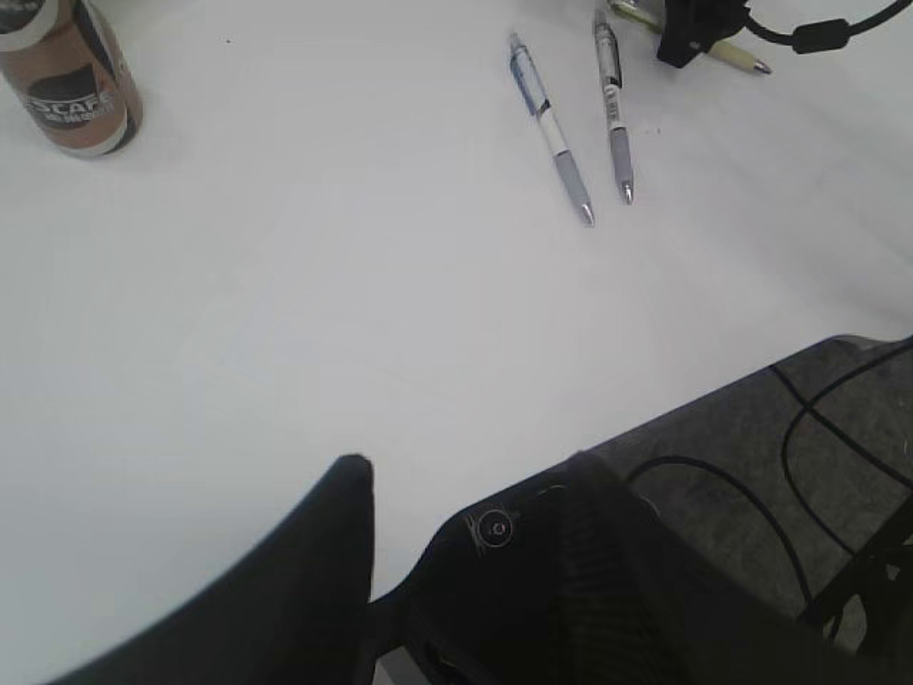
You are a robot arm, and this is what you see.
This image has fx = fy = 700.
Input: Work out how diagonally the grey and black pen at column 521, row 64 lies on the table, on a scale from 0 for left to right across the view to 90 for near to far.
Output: 67 deg
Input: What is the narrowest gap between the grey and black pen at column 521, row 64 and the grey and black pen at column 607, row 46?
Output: 1 inch
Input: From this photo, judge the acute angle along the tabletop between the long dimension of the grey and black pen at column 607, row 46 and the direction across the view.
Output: 85 deg
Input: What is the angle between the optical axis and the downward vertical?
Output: 17 deg
